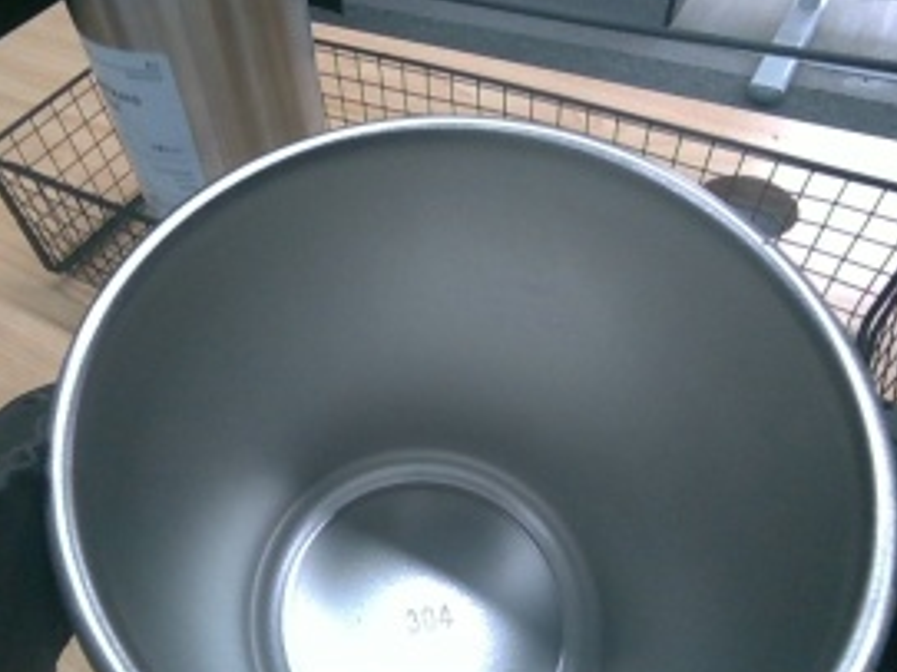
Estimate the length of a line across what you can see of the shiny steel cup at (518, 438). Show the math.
Actual size ≈ 7.8 cm
Edge pixels: (51, 438), (885, 438)
Apparent size = 885 - 51 = 834 px
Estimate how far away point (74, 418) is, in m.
0.067
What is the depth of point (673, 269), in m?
0.084
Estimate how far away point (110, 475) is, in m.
0.074
